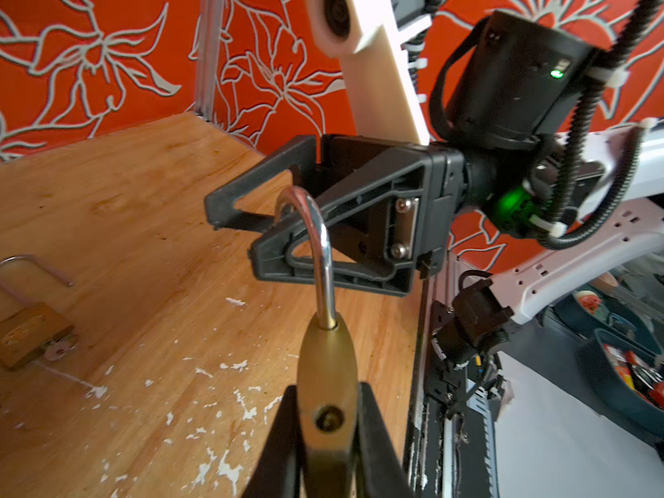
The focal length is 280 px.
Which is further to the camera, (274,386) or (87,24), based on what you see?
(87,24)

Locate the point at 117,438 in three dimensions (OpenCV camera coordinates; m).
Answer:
(-0.212, 0.175, 0.276)

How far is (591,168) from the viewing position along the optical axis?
21.8 cm

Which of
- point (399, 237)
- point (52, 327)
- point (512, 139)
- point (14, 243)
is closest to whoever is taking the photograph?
point (399, 237)

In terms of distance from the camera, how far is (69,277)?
350mm

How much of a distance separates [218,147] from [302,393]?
69.9cm

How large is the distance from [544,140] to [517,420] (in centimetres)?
48.3

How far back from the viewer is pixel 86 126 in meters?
0.52

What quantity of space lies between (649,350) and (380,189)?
971 mm

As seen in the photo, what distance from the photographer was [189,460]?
0.941 feet

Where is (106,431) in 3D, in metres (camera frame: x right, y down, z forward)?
(-0.223, 0.168, 0.275)

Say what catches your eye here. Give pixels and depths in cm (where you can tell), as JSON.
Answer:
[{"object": "brass padlock", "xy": [327, 358]}, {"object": "shackle", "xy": [318, 241], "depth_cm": 8.3}]

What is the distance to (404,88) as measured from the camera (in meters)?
0.14

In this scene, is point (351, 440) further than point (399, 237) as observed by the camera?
No

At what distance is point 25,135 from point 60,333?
0.37m

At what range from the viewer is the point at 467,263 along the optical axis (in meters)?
0.76

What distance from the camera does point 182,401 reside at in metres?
0.32

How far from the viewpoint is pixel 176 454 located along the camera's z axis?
0.936 feet
